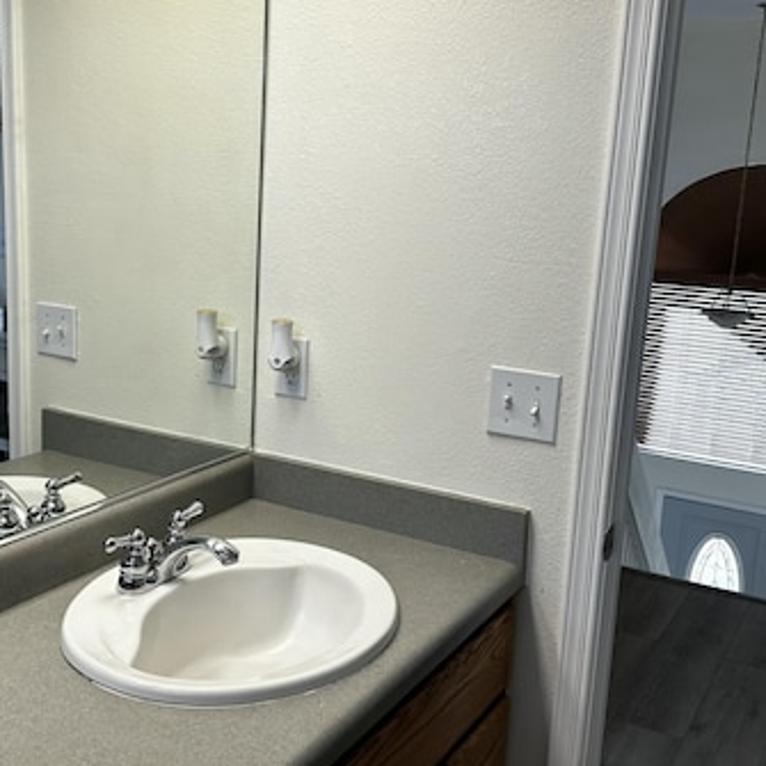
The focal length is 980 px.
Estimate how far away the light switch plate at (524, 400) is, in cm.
165.6
